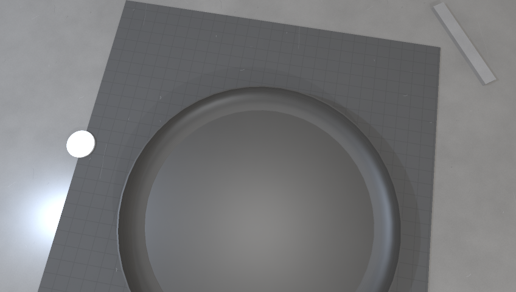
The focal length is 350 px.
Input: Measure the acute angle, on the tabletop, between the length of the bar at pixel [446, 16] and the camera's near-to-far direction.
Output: approx. 24°
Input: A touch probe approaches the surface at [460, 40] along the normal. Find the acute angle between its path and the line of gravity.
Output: approx. 1°
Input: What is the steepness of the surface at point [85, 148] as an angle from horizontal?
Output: approx. 0°
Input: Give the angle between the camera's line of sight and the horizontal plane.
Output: approx. 76°
